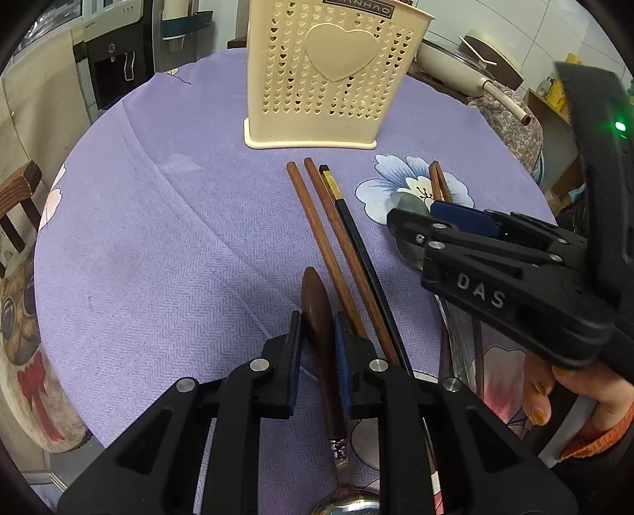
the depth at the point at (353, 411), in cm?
6.2

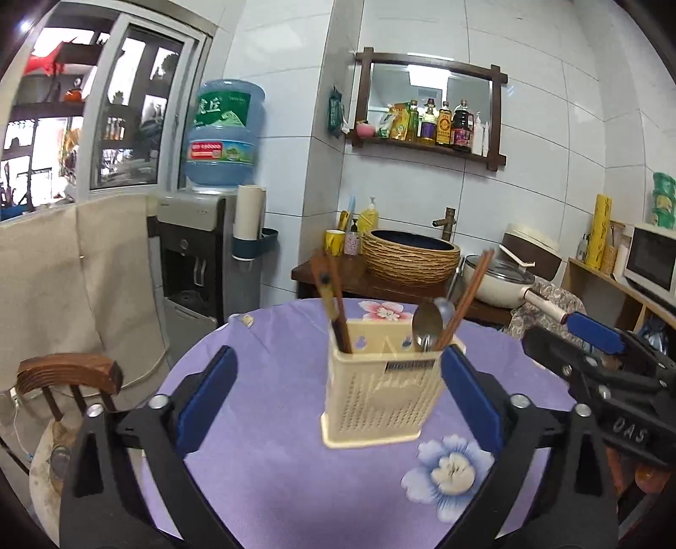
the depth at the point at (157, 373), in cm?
87.8

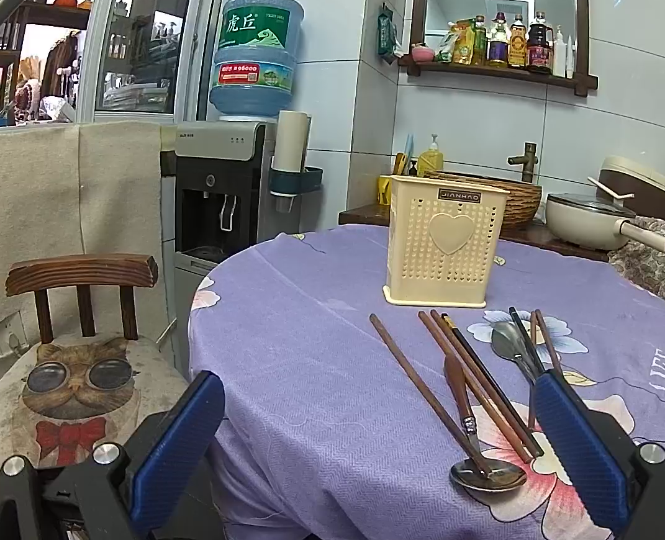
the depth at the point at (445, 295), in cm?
46.8

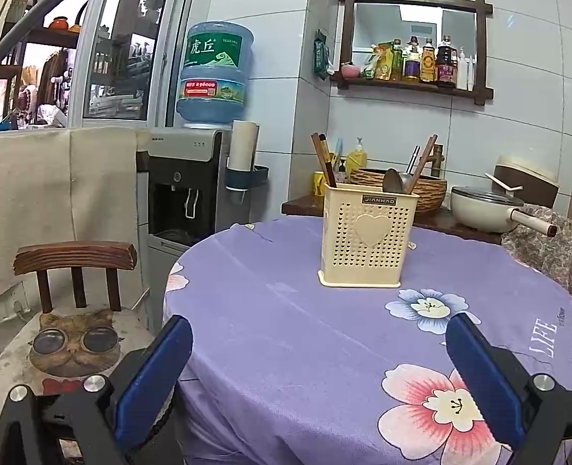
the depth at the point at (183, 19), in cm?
107.3

